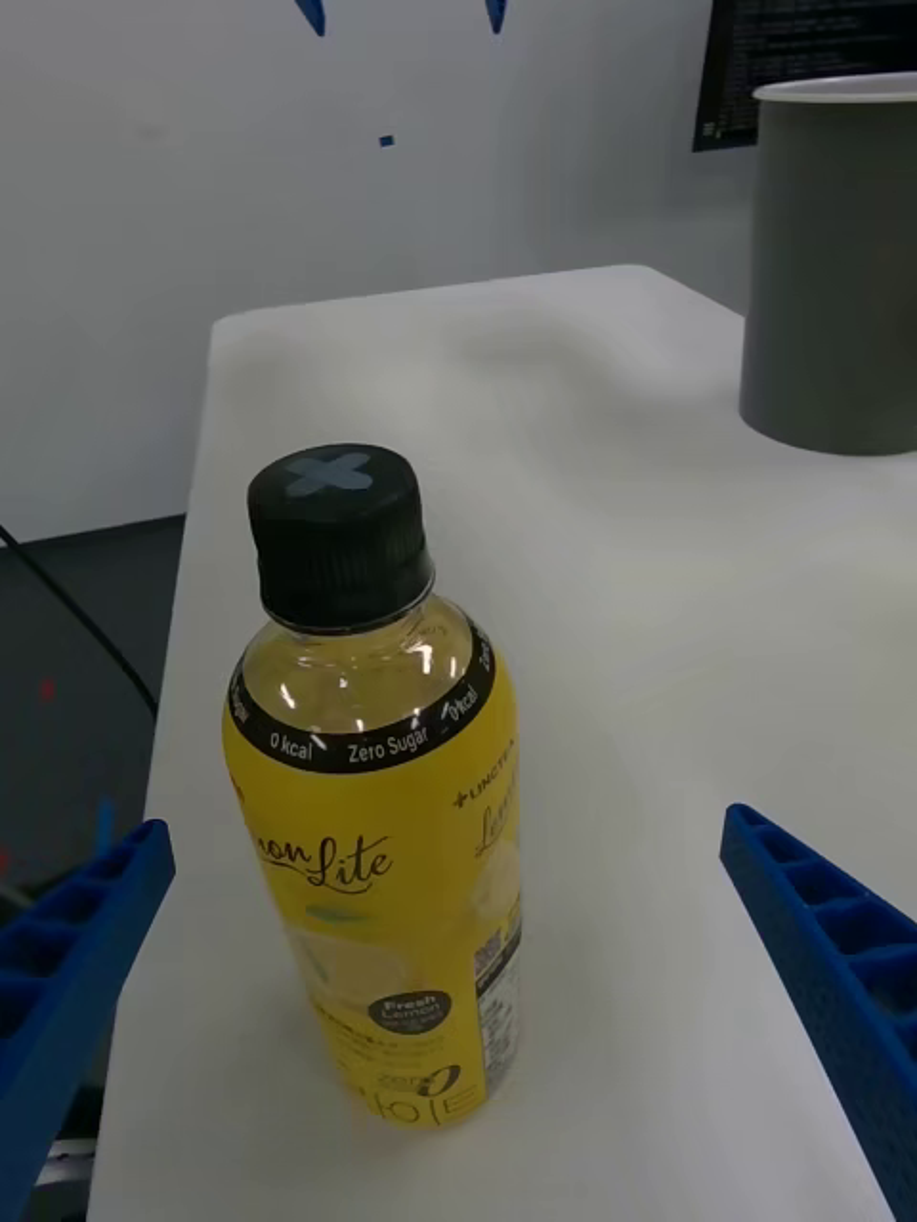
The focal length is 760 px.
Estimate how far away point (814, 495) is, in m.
0.524
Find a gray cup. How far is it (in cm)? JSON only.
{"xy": [831, 316], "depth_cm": 51.1}
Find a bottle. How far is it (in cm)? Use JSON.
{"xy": [373, 760], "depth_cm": 13.5}
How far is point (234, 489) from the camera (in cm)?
57.6
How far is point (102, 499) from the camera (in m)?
1.952
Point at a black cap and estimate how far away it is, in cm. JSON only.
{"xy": [323, 537], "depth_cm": 12.1}
